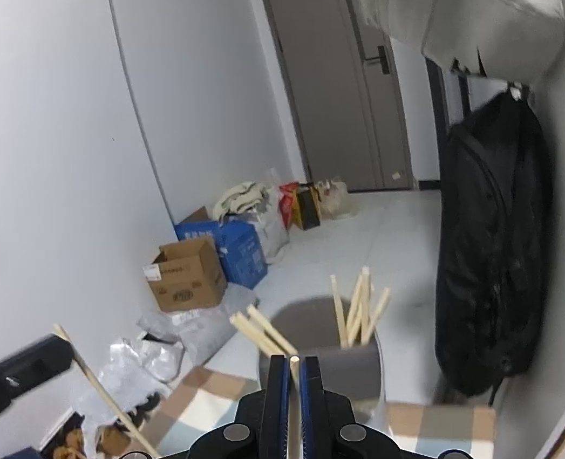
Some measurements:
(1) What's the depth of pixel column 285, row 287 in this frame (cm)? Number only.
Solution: 147.7
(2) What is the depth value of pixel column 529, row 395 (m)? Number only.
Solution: 0.364
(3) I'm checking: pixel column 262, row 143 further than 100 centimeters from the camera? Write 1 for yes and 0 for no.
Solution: 1
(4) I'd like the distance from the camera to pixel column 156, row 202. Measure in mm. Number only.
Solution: 1372
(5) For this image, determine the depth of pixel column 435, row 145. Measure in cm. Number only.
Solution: 214.9
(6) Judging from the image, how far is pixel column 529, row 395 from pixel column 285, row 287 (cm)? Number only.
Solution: 117.5
